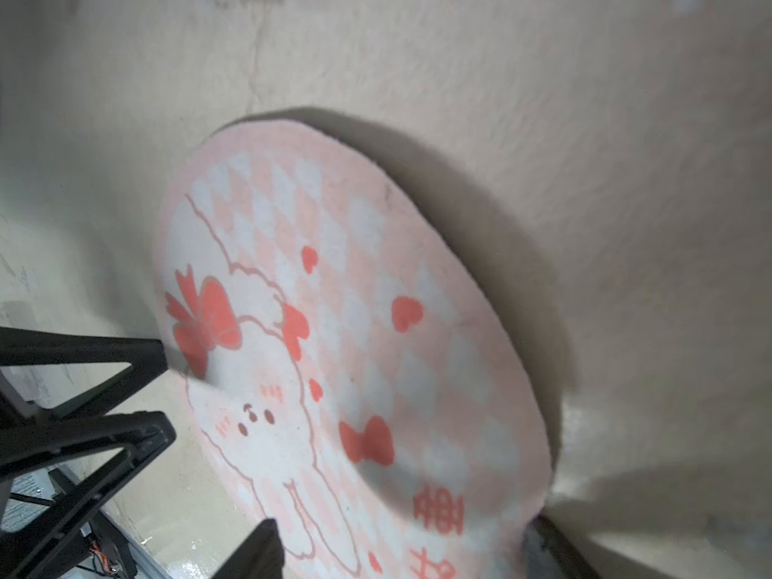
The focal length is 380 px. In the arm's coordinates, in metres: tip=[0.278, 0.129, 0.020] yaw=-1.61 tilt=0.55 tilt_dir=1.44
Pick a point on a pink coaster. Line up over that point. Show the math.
Pink coaster: pixel (357, 386)
Where the gripper would land: (430, 511)
Offset right in the image: about -0.024 m
Offset up in the image: about 0.030 m
Image right, in the arm's axes = (cos(yaw), sin(yaw)) = (cos(-1.61), sin(-1.61)) = (-0.039, -0.999)
Image up, in the arm's axes = (-sin(yaw), cos(yaw)) = (0.999, -0.039)
Move = offset right * image right + offset up * image up = -0.024 * (-0.039, -0.999) + 0.030 * (0.999, -0.039) = (0.031, 0.023) m
Goal = tip + move = (0.278, 0.129) + (0.031, 0.023) = (0.309, 0.152) m
Length of the move = sqrt(0.031^2 + 0.023^2) = 0.039 m
Already lined up (within 0.02 m)? 0.039 >= 0.02, so no
